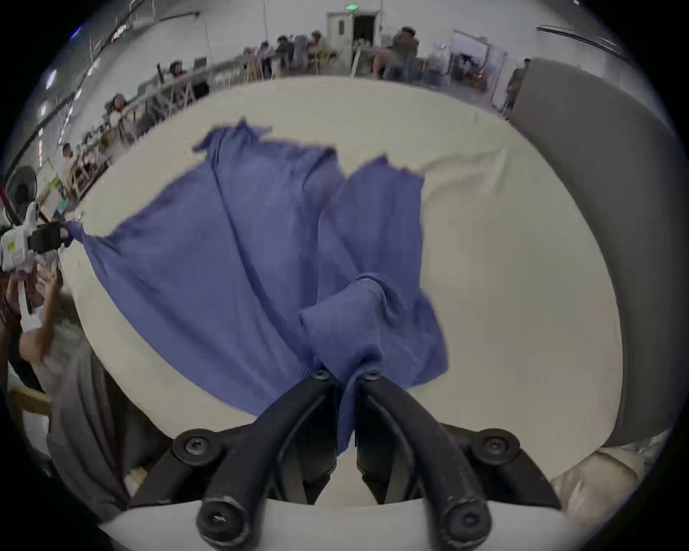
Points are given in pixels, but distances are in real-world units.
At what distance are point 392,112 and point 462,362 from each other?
597 mm

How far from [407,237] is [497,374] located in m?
0.18

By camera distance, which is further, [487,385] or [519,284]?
[519,284]

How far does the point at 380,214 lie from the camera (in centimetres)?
23.6

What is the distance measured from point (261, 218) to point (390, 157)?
226 millimetres

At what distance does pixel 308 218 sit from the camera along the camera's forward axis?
22.9 cm

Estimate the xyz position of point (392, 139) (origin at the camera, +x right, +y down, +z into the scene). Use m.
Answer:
(0.093, -0.266, 0.335)

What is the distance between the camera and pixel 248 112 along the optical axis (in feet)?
1.49

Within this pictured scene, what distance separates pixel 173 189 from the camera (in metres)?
0.28

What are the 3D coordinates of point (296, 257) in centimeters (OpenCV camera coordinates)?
(-5.0, -2.0, 21.1)

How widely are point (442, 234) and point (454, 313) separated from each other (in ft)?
0.31

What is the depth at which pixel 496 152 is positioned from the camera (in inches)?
14.76

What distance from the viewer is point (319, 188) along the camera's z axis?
0.854 feet

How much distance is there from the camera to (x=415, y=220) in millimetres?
231

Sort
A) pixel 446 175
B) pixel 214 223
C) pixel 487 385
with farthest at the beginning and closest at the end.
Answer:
pixel 446 175 → pixel 214 223 → pixel 487 385

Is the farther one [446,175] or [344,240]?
[446,175]

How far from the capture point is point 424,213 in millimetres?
232

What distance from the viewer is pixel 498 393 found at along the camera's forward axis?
0.436 feet

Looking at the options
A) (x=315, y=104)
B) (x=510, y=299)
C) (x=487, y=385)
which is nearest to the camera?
(x=487, y=385)

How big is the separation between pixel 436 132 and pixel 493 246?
1.176 ft

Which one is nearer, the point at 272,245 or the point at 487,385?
the point at 487,385

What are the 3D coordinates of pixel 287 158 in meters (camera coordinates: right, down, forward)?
(-0.092, -0.193, 0.291)

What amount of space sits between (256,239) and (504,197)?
1.320 ft
